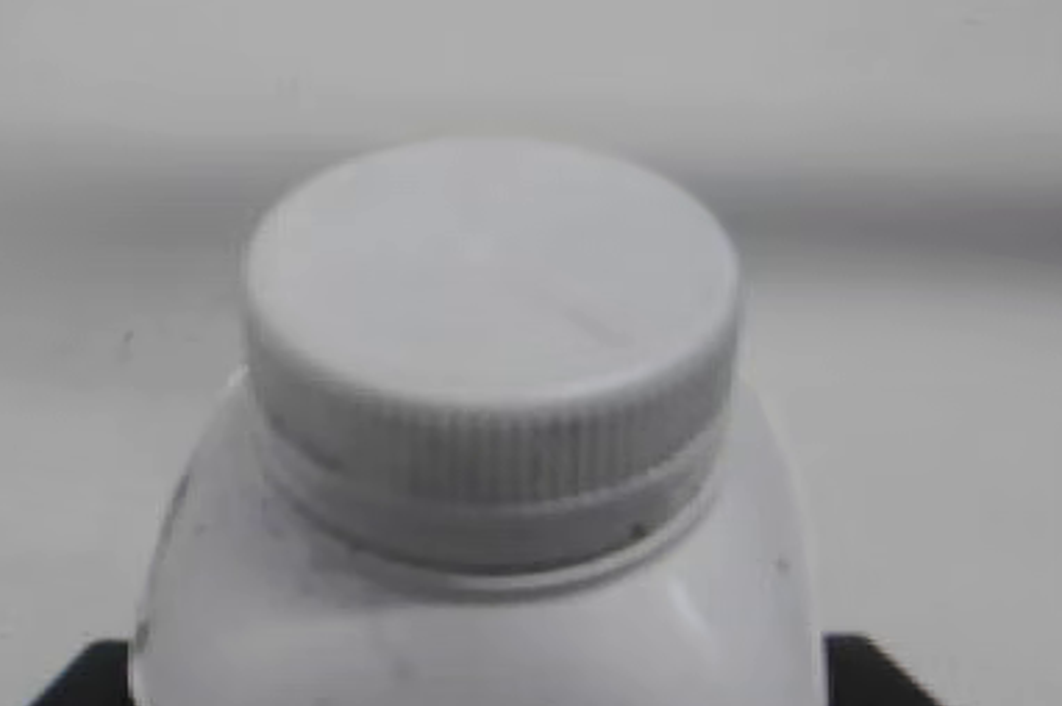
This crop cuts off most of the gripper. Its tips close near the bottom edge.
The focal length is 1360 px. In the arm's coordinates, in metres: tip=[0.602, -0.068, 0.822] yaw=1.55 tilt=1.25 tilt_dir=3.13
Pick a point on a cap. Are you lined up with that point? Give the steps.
Cap: at (493, 346)
Spot straight below the gripper: (471, 701)
Error right in the image ≈ 0.002 m
Error up in the image ≈ -0.001 m
Image right, in the arm's axes = (cos(yaw), sin(yaw)) = (cos(1.55), sin(1.55)) = (0.021, 1.000)
Image up, in the arm's axes = (-sin(yaw), cos(yaw)) = (-1.000, 0.021)
Move = error right × image right + error up × image up = 0.002 × (0.021, 1.000) + (-0.001) × (-1.000, 0.021) = (0.001, 0.002) m
Target = tip + move = (0.602, -0.068) + (0.001, 0.002) = (0.603, -0.066) m
Distance to move = √(0.001² + 0.002²) = 0.002 m
Lined up (within 0.02 m)? 0.002 < 0.02, so yes
